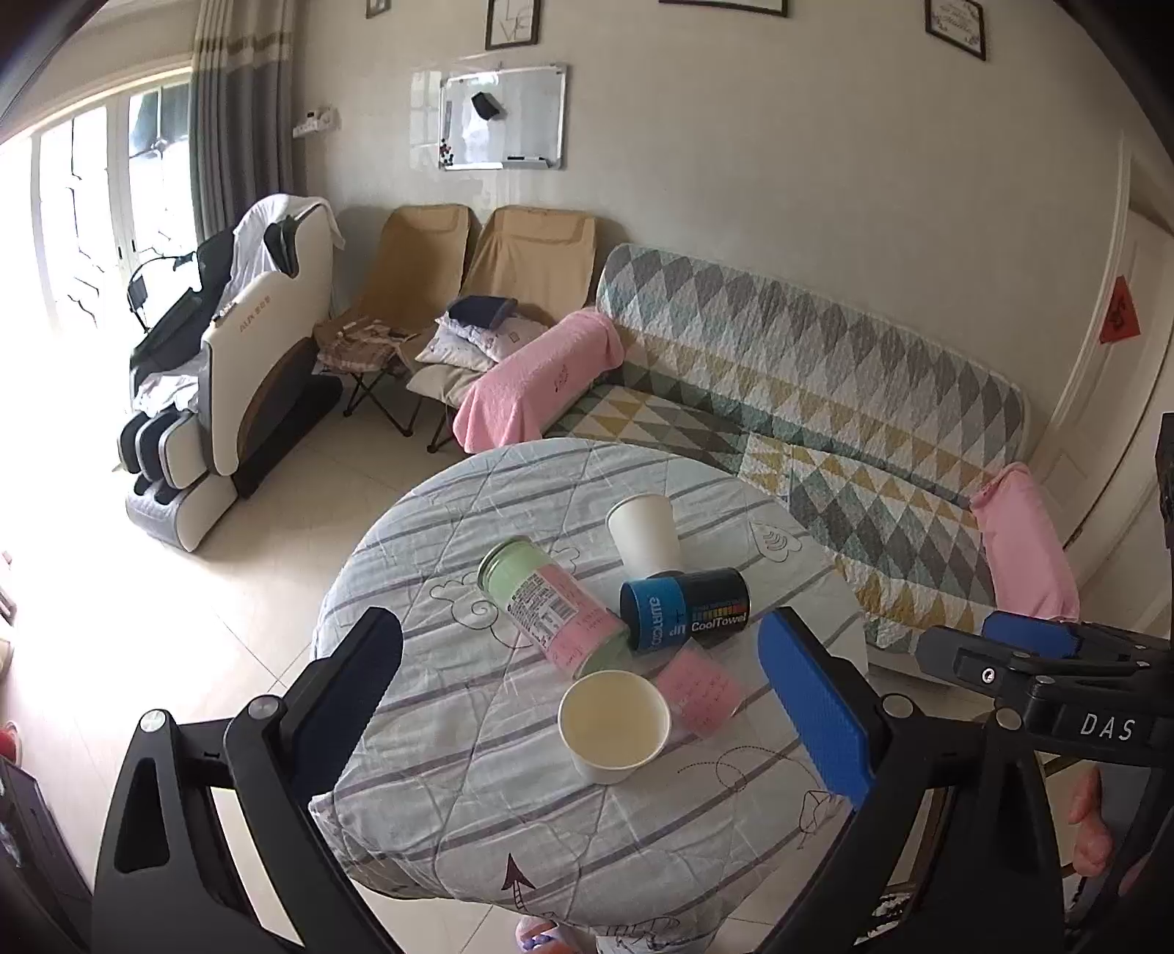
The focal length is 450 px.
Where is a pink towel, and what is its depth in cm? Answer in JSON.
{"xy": [527, 392], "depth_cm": 104.9}
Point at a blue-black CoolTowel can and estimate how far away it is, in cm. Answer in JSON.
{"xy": [706, 607], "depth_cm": 36.8}
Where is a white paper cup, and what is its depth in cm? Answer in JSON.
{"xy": [613, 717], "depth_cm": 27.9}
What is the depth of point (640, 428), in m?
1.273
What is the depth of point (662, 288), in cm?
132.4
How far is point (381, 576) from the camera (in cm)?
43.0
